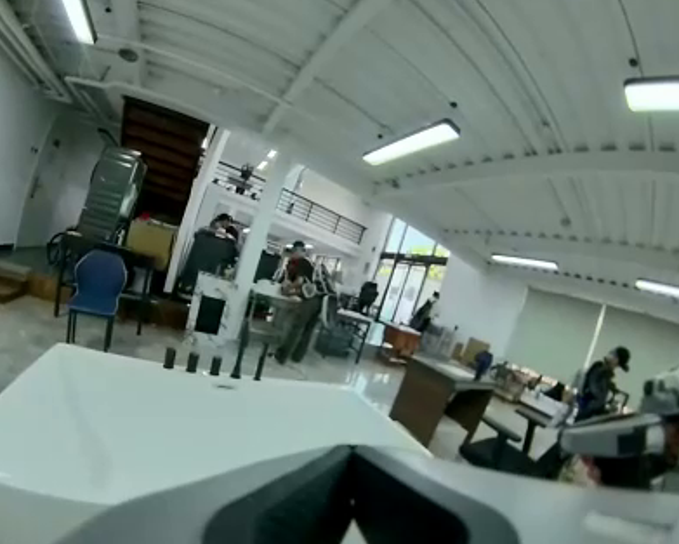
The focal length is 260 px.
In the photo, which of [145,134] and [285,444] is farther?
[145,134]

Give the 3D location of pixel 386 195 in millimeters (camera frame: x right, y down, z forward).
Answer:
(708, -1180, 3992)

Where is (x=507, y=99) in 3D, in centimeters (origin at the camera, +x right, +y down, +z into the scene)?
(127.2, -138.2, 169.2)

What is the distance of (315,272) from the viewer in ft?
10.387

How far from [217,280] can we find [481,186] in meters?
3.367

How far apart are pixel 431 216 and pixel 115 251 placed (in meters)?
4.729

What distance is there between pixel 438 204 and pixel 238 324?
351.8 centimetres

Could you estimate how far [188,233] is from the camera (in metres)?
3.351

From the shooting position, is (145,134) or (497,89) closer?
(497,89)

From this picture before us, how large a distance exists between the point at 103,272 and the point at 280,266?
90.67 inches

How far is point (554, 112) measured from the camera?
1546 millimetres

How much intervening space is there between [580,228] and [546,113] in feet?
6.855

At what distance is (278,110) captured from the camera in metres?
2.669

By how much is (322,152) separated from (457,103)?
7.011 ft

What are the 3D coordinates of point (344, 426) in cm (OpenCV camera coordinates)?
(2.1, 66.3, 100.4)

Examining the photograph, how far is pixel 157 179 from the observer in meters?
3.814

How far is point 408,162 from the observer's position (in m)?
3.244

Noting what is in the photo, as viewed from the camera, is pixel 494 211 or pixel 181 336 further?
pixel 494 211

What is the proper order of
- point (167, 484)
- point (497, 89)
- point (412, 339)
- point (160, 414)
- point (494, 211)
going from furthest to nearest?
point (412, 339), point (494, 211), point (497, 89), point (160, 414), point (167, 484)

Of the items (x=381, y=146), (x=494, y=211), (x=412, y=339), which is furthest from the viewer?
(x=412, y=339)

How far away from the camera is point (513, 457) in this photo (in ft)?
3.839

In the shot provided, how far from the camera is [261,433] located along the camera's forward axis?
778 mm

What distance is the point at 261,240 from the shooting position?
338.7cm
